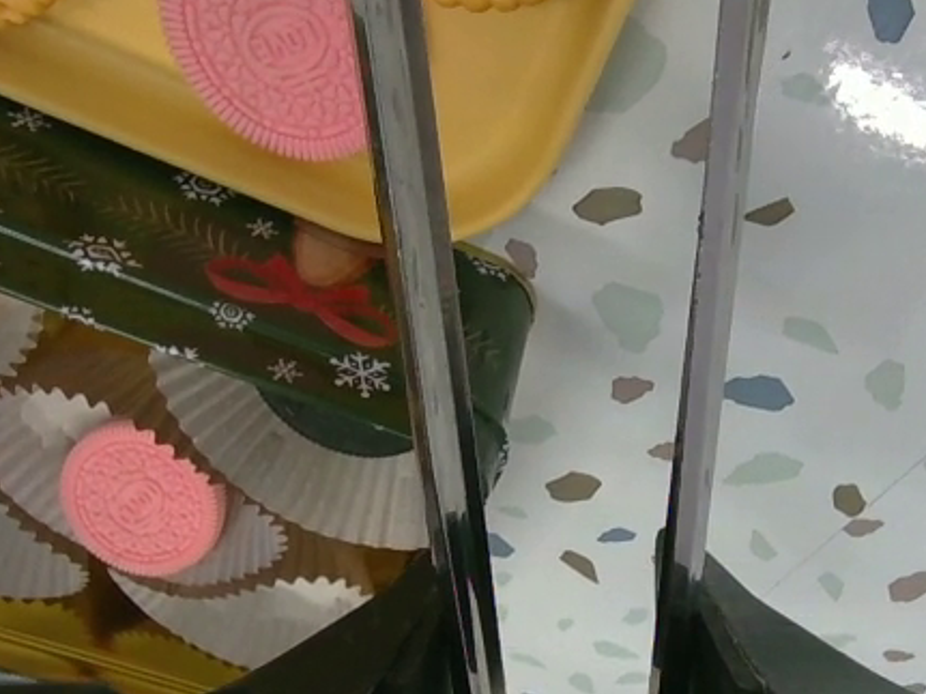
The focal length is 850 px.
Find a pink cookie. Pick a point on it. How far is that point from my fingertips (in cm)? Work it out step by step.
Where the fingertips would meet: pixel (569, 542), depth: about 14.9 cm
Pink cookie: pixel (142, 508), depth: about 22.6 cm
Forward = object depth - fingertip depth = 22.6 - 14.9 = 7.7 cm
Right of the fingertips: about -11.6 cm
Down from the fingertips: about 0.0 cm
Distance = sqrt(forward^2 + right^2 + down^2) = sqrt(7.7^2 + (-11.6)^2 + 0.0^2) = 13.9 cm
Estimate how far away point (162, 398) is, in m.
0.185
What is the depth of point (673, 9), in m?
0.143
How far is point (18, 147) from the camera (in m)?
0.149
